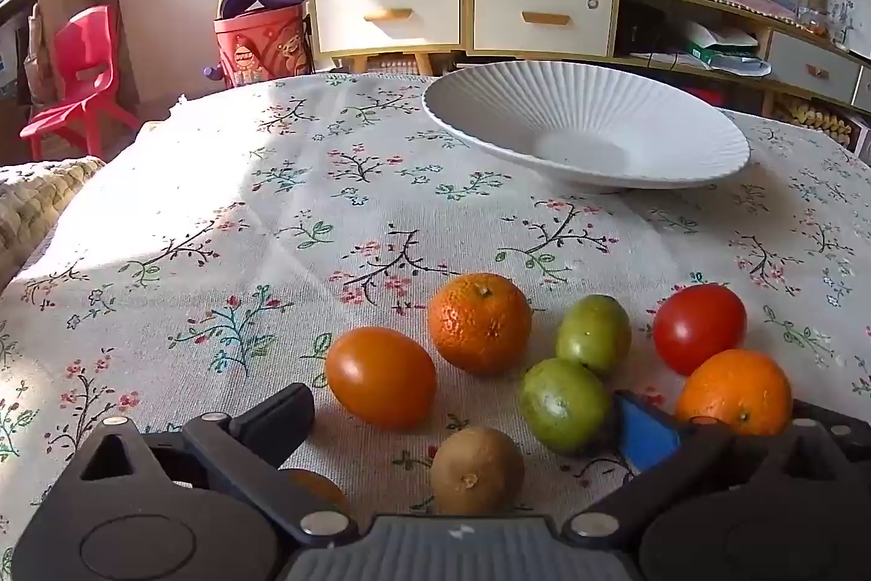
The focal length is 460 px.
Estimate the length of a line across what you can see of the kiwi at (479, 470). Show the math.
Actual size ≈ 2.6 cm
Endpoints: (429, 470), (525, 470)
Apparent size = 525 - 429 = 96 px
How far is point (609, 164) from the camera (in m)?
0.276
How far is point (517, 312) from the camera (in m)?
0.151
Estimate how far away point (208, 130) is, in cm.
31.7
